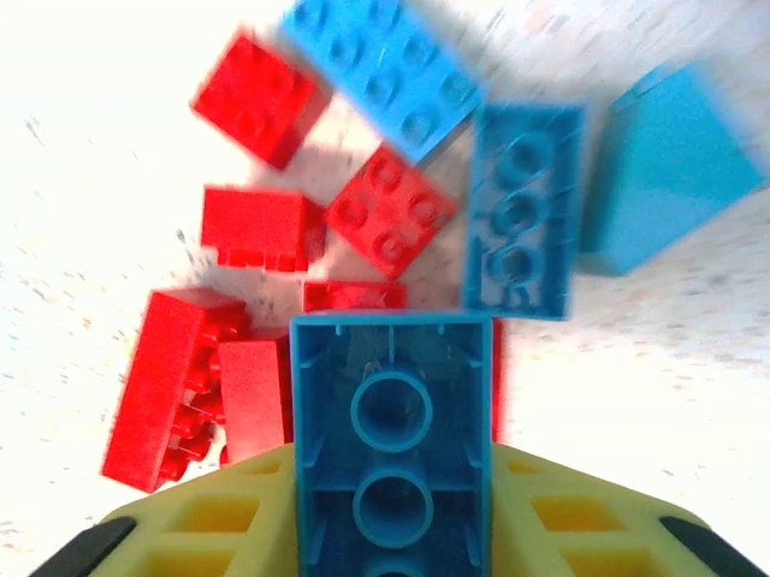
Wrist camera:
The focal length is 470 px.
From end to end, how long is the blue brick at pixel (527, 149)? Tell me briefly.
Best guess, 6.3 centimeters.
Depth to the square red plastic brick at pixel (389, 210), please. Tell me briefly.
Roughly 14.7 centimeters from the viewpoint.
How far apart are the square red plastic brick at pixel (389, 210) and the blue brick at pixel (527, 149) in real space, point to point? Tell me briefly.
Best guess: 4.5 centimeters.
What width must the gripper clear to close on the blue brick at pixel (527, 149)? Answer in a sentence.
That'd be about 3.2 centimeters.
From this photo, how wide is the square red plastic brick at pixel (389, 210)? Tell me briefly.
3.1 centimeters
Depth estimate for the blue brick at pixel (527, 149), please. Tell me briefly.
Maybe 14.0 centimeters.
